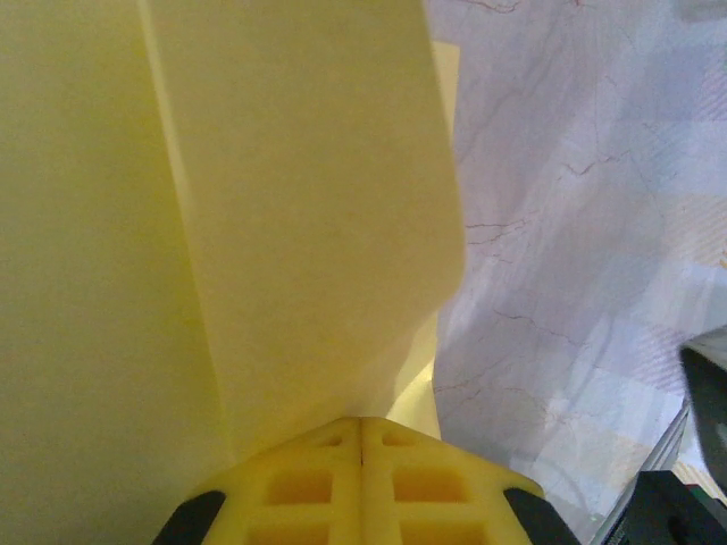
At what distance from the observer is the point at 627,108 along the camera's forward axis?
171 mm

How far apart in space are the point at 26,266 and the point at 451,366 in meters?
0.096

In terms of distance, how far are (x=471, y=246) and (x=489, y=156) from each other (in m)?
0.023

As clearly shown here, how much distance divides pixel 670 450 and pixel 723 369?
56.1cm

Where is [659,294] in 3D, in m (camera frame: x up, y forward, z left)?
(-0.014, 0.289, -0.198)

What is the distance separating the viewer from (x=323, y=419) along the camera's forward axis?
3.39 inches

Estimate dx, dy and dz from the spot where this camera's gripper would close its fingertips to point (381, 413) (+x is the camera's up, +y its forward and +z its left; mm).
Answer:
(4, 7, -5)

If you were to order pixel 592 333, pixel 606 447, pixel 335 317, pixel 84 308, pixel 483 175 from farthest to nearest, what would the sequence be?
pixel 606 447
pixel 592 333
pixel 483 175
pixel 335 317
pixel 84 308

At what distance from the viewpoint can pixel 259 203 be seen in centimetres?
6.6

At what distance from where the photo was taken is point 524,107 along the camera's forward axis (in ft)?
0.381

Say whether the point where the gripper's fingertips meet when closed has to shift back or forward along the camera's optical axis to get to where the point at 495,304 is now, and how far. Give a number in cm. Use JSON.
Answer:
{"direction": "forward", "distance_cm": 3.6}

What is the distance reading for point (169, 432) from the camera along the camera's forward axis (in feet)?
0.212

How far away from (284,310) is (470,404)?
0.080m

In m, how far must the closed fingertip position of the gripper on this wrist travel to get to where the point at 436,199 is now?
0.054

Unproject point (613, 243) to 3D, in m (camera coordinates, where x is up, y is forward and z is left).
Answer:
(0.013, 0.195, -0.113)

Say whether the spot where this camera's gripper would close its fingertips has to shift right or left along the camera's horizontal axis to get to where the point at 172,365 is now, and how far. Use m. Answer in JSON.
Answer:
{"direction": "left", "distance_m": 0.027}

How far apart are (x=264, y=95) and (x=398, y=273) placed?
0.145 ft

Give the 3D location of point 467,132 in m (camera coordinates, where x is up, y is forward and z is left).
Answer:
(0.032, 0.100, -0.025)

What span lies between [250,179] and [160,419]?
0.037 m

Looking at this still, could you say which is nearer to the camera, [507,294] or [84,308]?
[84,308]

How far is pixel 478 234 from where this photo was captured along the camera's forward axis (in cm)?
11.3

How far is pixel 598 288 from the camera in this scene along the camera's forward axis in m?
0.193

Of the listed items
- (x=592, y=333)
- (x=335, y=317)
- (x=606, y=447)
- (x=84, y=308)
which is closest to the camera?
(x=84, y=308)

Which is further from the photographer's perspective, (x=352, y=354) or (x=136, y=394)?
(x=352, y=354)

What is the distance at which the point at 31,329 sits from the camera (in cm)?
5.0

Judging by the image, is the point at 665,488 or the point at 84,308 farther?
the point at 665,488

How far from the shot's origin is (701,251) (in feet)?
1.229
